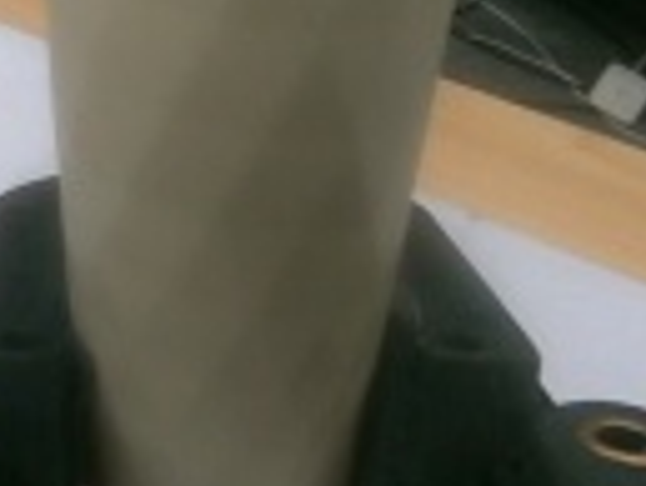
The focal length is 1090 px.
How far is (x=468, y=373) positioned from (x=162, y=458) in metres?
0.023

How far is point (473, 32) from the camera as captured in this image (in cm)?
191.5

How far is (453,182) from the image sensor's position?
38.2 cm

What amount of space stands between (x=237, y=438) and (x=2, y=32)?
0.346 meters

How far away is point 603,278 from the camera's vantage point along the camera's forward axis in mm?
327

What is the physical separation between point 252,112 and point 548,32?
6.109 ft

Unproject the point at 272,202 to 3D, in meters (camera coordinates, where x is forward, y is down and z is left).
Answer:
(0.066, -0.002, 0.003)

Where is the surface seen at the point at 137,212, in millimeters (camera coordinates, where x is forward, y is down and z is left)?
(68, -2, 12)

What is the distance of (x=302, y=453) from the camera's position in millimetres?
82

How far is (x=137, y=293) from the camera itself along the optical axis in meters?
0.072

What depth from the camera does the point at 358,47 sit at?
61 millimetres

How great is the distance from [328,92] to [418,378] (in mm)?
26

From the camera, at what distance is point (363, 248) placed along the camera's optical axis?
7.2cm

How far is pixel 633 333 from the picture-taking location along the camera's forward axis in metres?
0.312

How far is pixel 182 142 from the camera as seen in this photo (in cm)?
6.3

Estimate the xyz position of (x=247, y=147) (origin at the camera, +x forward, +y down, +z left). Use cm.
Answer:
(6.3, -0.6, 0.5)

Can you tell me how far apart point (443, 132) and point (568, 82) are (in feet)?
4.127
